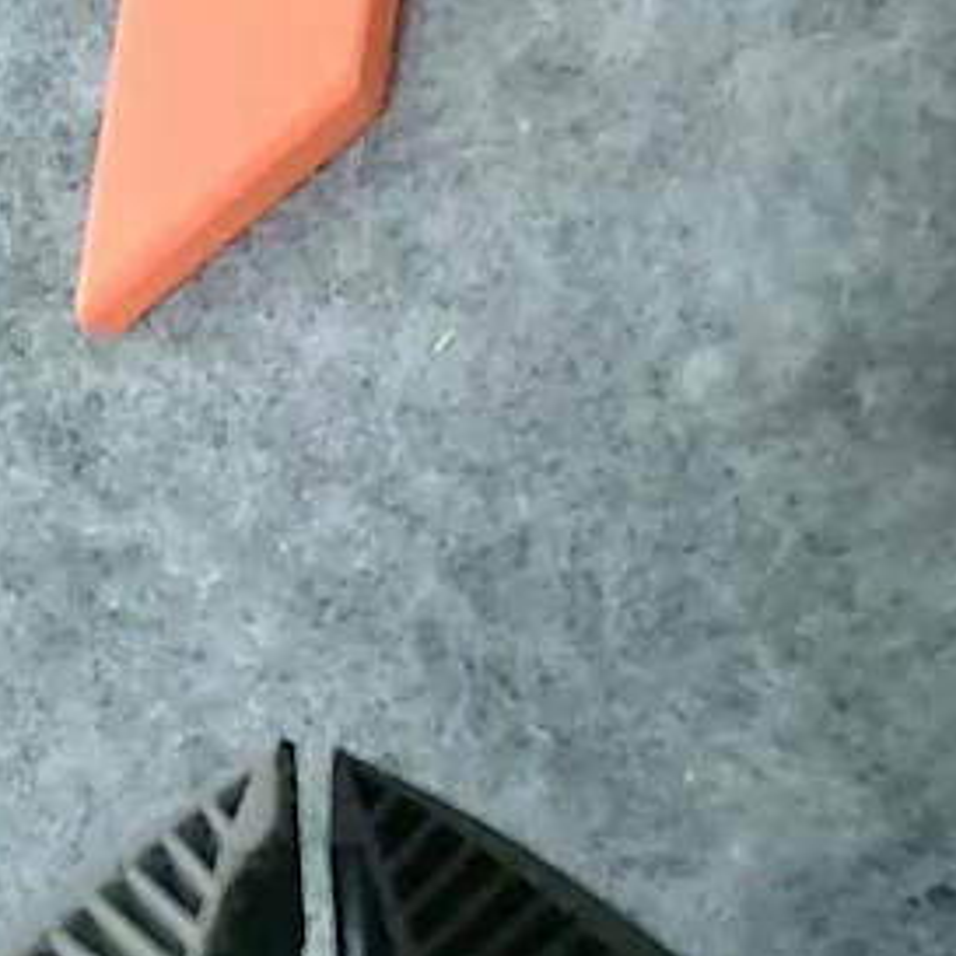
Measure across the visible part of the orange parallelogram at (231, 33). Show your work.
Physical size ≈ 2.7 cm
Edge pixels: (116, 16), (393, 57)
Size in the image = √((393 − 116)² + (57 − 16)²) = 280 px
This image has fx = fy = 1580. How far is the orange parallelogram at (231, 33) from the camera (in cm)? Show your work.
Distance = focal length × physical size / size in the image = 1580 × 2.7 / 280 = 15.2 cm
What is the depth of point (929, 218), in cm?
13.3
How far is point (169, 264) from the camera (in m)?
0.15
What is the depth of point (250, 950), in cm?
11.3
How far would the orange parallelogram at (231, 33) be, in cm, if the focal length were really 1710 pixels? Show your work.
Distance = focal length × physical size / size in the image = 1710 × 2.7 / 280 = 16.5 cm
